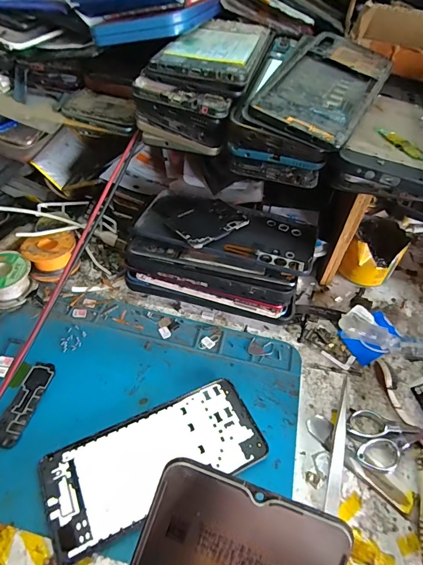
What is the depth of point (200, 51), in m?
0.295
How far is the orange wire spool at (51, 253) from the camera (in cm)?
39.2
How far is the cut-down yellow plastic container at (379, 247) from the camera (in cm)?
41.4
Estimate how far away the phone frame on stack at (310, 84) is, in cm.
29.4
